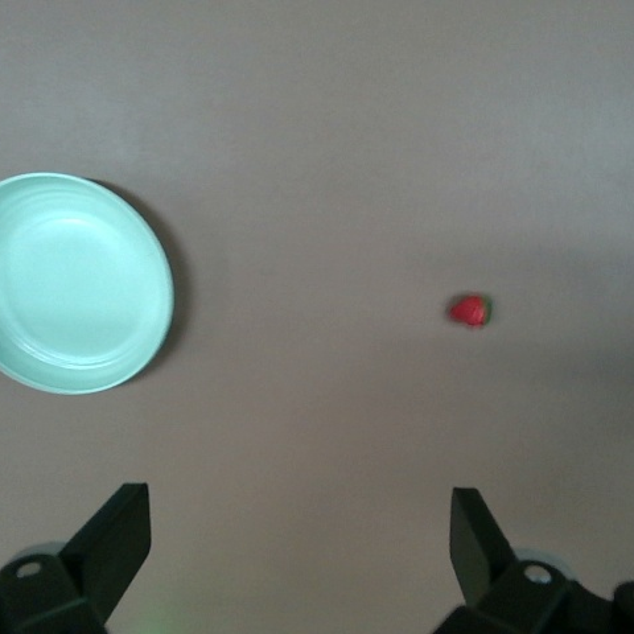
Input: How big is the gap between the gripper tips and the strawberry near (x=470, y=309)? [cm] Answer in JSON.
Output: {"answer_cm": 32.6}
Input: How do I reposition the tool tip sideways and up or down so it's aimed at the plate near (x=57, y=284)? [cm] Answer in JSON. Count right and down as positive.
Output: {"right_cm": -24.4, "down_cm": -7.0}
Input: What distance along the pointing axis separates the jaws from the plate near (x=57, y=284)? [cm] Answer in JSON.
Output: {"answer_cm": 31.0}
